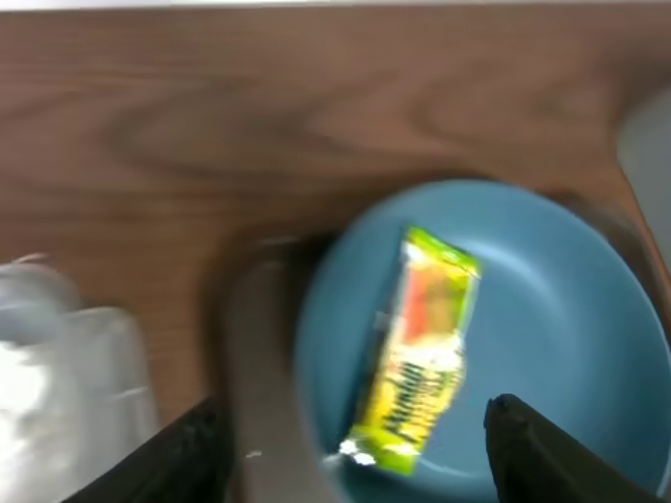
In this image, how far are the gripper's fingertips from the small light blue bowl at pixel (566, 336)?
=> 21.4 centimeters.
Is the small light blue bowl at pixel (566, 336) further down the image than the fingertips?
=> No.
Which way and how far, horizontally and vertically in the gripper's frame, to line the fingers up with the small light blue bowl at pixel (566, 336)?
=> Right: 12.3 centimeters and down: 8.8 centimeters.
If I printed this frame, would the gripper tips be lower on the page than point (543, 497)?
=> No.
